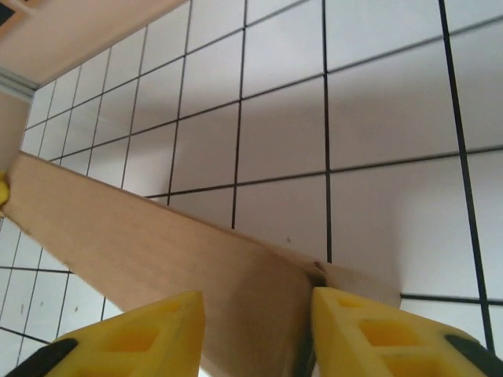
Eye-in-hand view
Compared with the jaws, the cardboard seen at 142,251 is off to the left.
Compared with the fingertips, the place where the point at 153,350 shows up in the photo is lower.
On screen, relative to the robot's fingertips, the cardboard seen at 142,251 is higher.
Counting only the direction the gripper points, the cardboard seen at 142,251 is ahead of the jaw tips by 3.7 cm.
